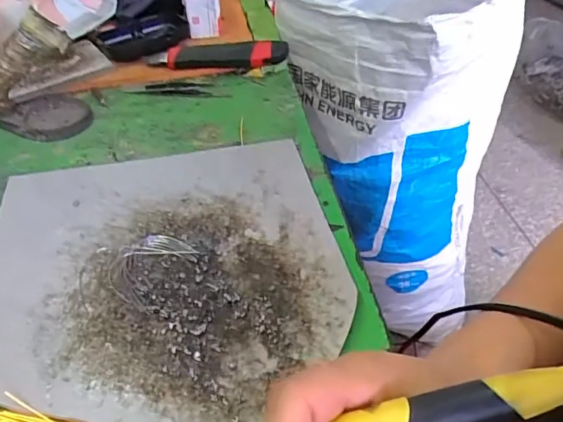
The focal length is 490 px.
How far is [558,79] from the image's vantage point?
1668 mm

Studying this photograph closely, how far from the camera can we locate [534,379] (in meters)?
0.190

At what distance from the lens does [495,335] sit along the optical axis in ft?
0.834

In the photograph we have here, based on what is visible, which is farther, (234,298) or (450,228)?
(450,228)

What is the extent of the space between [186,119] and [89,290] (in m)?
0.237

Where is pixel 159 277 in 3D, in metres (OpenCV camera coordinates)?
(-0.086, 0.047, 0.344)

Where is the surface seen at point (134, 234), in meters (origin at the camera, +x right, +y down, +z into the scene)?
(-0.113, 0.018, 0.377)

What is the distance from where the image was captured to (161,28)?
62.4 centimetres

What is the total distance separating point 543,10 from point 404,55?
1723 millimetres

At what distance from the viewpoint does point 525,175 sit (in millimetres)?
1538

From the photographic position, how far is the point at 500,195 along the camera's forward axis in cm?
148.4

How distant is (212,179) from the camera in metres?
0.421

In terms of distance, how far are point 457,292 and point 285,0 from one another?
28.28 inches

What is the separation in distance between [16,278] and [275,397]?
25.0 centimetres

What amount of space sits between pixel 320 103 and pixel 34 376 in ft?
1.605

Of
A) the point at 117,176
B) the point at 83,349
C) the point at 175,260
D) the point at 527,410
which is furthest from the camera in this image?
the point at 117,176

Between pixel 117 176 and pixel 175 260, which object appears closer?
pixel 175 260

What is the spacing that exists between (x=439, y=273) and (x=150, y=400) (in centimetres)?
73.0

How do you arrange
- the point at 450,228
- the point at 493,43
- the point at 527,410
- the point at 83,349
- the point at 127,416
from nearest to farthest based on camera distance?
1. the point at 527,410
2. the point at 127,416
3. the point at 83,349
4. the point at 493,43
5. the point at 450,228

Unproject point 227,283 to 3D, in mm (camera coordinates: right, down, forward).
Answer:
(-37, 51, 340)

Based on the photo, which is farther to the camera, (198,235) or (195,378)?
(198,235)

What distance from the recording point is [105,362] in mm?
298

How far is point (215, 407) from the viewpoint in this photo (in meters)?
0.277
